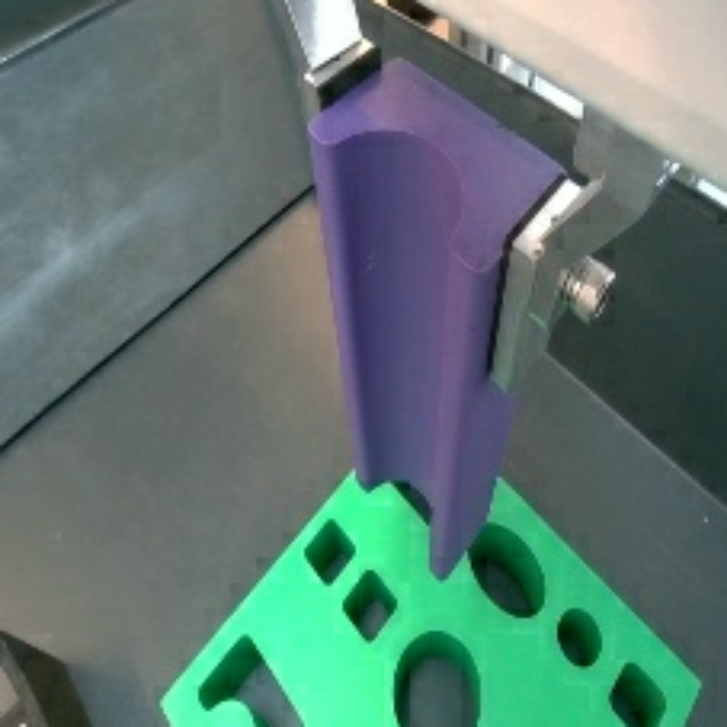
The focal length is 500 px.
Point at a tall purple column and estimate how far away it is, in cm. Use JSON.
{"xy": [424, 193], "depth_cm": 13.2}
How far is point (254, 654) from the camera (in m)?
0.332
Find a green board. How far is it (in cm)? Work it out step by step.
Position in the image: (571, 690)
Edge pixels: (219, 632), (651, 632)
Size in pixels = 651 − 219 = 432 px
True size ≈ 26.5 cm
Distance = focal length × true size ÷ size in pixels = 500 × 26.5 ÷ 432 = 30.7 cm
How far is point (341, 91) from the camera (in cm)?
13.1
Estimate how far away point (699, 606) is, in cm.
35.2
